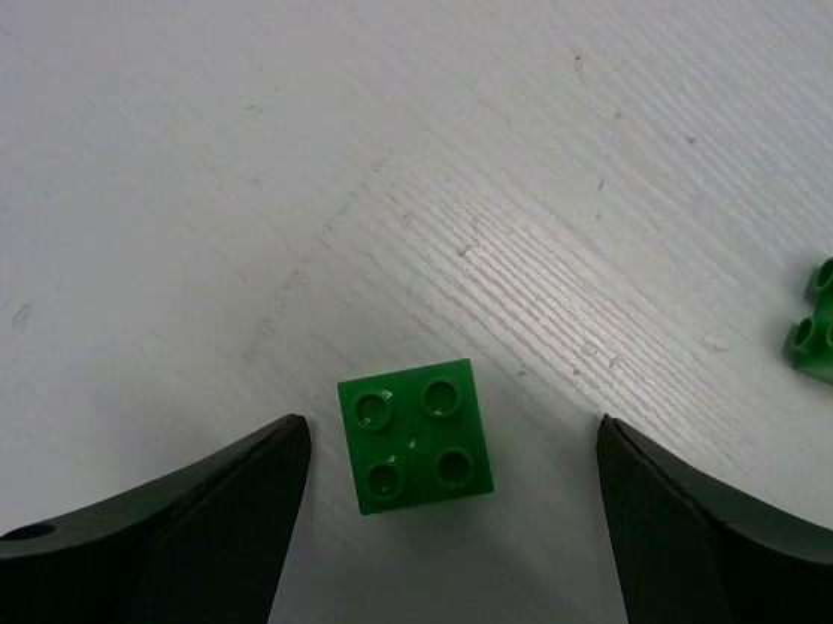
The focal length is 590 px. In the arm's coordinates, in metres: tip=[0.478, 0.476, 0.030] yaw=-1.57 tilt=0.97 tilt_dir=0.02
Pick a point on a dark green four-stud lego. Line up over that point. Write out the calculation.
Dark green four-stud lego: pixel (412, 421)
Going straight down, the gripper lands at: (453, 432)
Gap right in the image: about -0.008 m
Gap up in the image: about 0.003 m
Image right, in the arm's axes = (cos(yaw), sin(yaw)) = (cos(-1.57), sin(-1.57)) = (0.001, -1.000)
Image up, in the arm's axes = (-sin(yaw), cos(yaw)) = (1.000, 0.001)
Move = gap right * image right + gap up * image up = -0.008 * (0.001, -1.000) + 0.003 * (1.000, 0.001) = (0.003, 0.008) m
Goal = tip + move = (0.478, 0.476) + (0.003, 0.008) = (0.481, 0.484) m
Distance to move = sqrt(0.003^2 + 0.008^2) = 0.009 m
Lined up before moving (within 0.02 m)? 0.009 < 0.02, so yes
